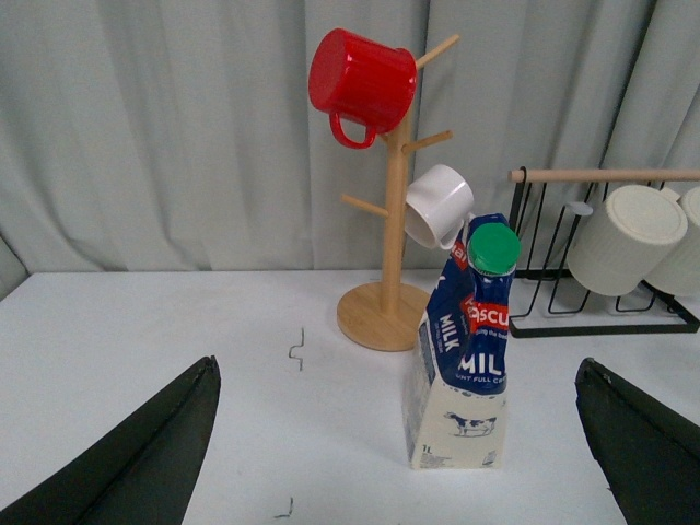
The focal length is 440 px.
Pulled directly away from the camera, would the red mug located at column 361, row 79 lead the way ahead of the wooden mug tree?
no
Flicking between left and right images of a stereo camera here, which would appear to jump less: the red mug located at column 361, row 79 or the wooden mug tree?
the wooden mug tree
